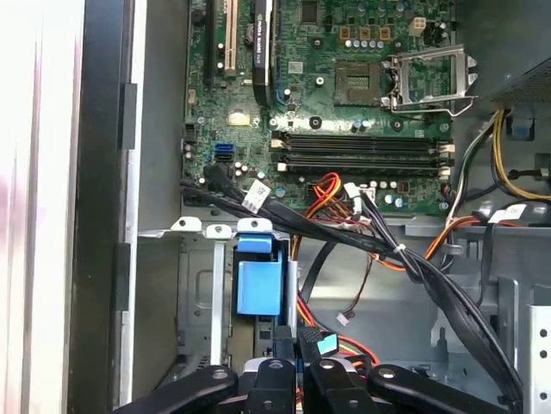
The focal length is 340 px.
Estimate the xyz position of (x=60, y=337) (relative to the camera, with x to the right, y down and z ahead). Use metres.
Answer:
(-0.207, 0.123, 0.329)

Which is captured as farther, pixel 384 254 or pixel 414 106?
pixel 414 106

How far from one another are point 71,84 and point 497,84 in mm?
381

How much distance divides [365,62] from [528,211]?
0.184 meters

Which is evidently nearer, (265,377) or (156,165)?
(265,377)

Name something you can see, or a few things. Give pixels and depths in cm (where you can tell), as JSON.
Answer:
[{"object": "motherboard", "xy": [344, 86], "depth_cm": 31.4}, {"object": "small dark plug", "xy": [334, 351]}]

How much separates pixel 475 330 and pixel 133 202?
0.684 ft

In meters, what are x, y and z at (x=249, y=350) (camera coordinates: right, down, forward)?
(-0.012, 0.071, 0.174)

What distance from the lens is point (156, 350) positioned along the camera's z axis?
0.255m

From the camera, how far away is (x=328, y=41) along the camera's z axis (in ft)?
1.039

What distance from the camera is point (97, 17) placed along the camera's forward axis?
15.8cm

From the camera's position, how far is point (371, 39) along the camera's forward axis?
1.034 ft

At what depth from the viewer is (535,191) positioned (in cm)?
31.7

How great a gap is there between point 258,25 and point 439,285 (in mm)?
224

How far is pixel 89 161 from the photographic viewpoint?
0.156 metres

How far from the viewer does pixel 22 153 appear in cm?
33.4

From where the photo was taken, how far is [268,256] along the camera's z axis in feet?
0.568

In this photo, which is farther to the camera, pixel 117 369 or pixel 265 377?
pixel 117 369
